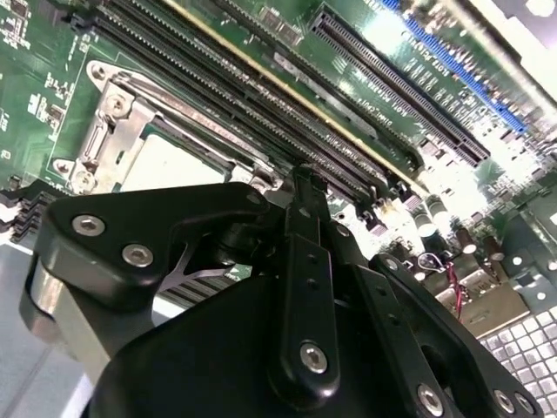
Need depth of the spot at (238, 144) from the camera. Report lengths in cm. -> 15.3 centimetres
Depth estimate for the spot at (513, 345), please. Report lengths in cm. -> 15.7 centimetres
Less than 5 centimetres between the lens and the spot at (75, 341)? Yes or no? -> no
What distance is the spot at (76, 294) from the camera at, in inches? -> 2.8 inches
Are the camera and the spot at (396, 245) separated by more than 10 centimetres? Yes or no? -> yes
